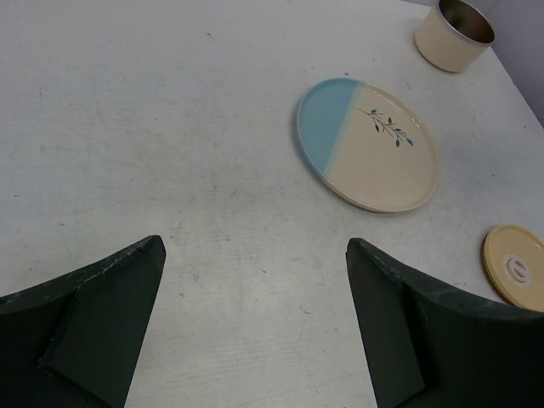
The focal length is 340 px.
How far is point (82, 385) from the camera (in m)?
0.086
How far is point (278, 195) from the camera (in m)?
0.372
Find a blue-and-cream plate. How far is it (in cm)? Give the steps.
Pixel: (371, 149)
Endpoints: (306, 94), (428, 198)
Size in the image = sqrt((428 - 306)^2 + (198 - 94)^2) = 160 px
Physical size: about 20.7 cm
Depth = focal length * physical size / size in the image = 340 * 20.7 / 160 = 44.0 cm
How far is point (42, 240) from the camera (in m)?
0.282
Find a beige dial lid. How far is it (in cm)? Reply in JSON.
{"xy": [512, 250], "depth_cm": 43.2}
